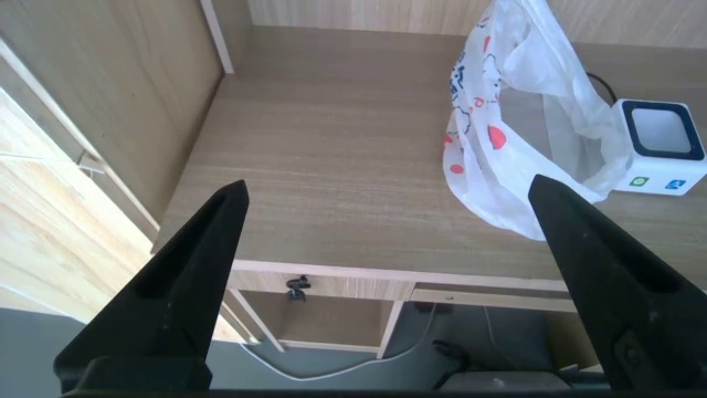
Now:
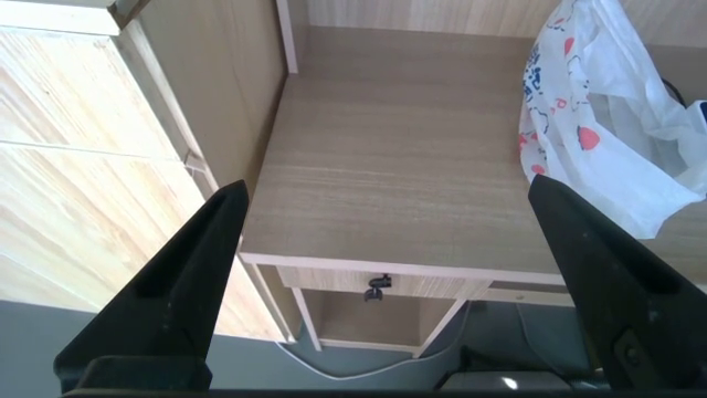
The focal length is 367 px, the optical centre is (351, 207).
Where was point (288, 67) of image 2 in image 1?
[224, 67]
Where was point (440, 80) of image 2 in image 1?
[377, 79]
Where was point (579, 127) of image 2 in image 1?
[489, 126]
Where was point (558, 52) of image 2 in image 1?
[481, 50]
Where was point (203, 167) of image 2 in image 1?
[103, 168]
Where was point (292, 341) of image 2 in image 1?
[255, 342]
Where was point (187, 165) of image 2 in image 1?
[81, 166]
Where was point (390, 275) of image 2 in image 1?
[308, 277]
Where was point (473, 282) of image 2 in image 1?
[397, 283]
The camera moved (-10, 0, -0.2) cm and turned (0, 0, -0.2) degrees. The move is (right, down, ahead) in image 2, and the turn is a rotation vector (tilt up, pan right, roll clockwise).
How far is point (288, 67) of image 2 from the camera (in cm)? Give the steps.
Same point in image 1: (224, 67)
Lens distortion: small
With the camera's turn undone = (224, 67) rotated by (0, 0, 0.2) degrees = (224, 67)
Parallax in x = 224 - 288 = -64 px
Pixels from centre = 224 - 351 = -127 px
Depth = (focal length * move right - pixels from centre * move ahead) / parallax = (367 * (-10) - (-127) * (-0.2)) / (-64) = (-3670 - 25.4) / (-64) = -3695.4 / (-64) = 57.7 cm
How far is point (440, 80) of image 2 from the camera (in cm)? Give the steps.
Same point in image 1: (377, 79)
Lens distortion: small
With the camera's turn undone = (377, 79) rotated by (0, 0, 0.2) degrees = (377, 79)
Parallax in x = 377 - 440 = -63 px
Pixels from centre = 377 - 351 = 26 px
Depth = (focal length * move right - pixels from centre * move ahead) / parallax = (367 * (-10) - 26 * (-0.2)) / (-63) = (-3670 - (-5.2)) / (-63) = -3664.8 / (-63) = 58.2 cm
